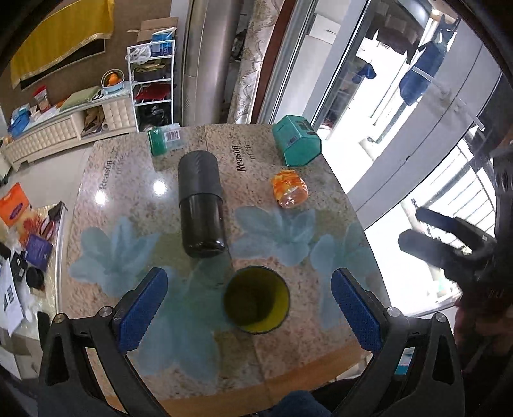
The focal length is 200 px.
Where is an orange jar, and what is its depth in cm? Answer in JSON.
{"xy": [289, 188], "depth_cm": 36.0}
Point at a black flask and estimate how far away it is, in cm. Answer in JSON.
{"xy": [200, 205], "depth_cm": 29.1}
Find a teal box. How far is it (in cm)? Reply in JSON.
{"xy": [297, 141], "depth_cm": 40.3}
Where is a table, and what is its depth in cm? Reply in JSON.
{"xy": [282, 346], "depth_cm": 26.6}
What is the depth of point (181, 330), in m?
0.250
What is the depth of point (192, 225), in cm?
27.9
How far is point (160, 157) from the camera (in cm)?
40.9
